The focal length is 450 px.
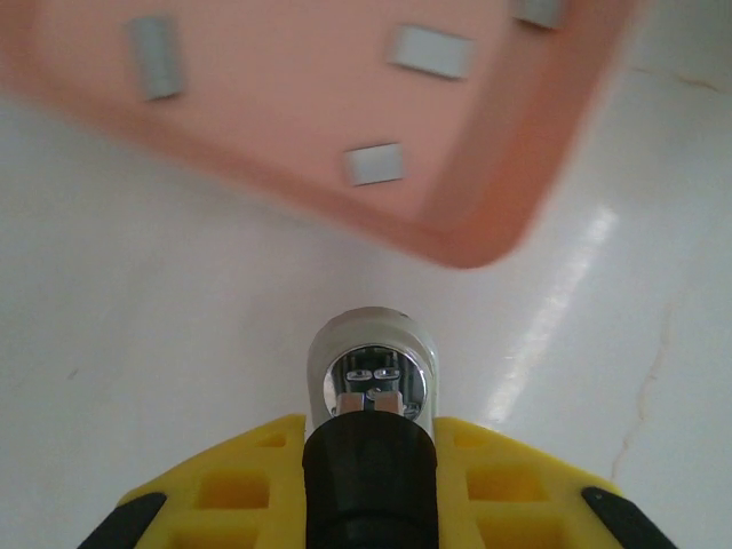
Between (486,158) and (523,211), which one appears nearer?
(523,211)

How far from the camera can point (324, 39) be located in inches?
5.98

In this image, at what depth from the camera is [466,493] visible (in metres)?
0.063

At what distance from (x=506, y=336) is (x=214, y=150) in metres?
0.128

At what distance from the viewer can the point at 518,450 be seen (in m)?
0.072

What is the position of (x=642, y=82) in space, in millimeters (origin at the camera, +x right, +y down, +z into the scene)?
(95, -66, 154)

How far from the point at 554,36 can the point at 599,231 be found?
0.069 meters

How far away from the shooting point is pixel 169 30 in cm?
15.2

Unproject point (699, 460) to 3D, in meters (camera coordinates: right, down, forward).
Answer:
(0.135, 0.076, 0.181)

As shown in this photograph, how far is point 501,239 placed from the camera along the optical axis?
12.8 cm

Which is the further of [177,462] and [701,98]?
[177,462]

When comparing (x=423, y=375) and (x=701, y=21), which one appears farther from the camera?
(x=701, y=21)

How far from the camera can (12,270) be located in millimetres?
172

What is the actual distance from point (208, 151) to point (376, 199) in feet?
0.207

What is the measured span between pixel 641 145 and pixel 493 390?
10.4 cm

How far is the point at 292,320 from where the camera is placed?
0.568 feet

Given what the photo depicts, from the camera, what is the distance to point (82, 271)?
0.563 ft

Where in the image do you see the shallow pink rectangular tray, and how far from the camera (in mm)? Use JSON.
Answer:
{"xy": [492, 216], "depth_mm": 145}
